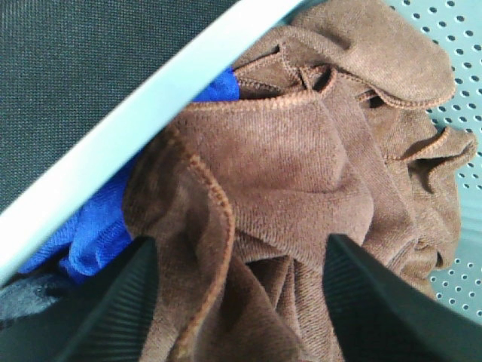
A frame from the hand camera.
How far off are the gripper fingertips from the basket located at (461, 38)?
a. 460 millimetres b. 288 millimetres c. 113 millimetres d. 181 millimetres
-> d.
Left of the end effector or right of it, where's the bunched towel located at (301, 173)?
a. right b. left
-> a.
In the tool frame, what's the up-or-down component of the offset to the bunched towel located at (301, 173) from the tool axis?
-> up 7 millimetres
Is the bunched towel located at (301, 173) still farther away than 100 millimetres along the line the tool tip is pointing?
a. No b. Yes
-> a.
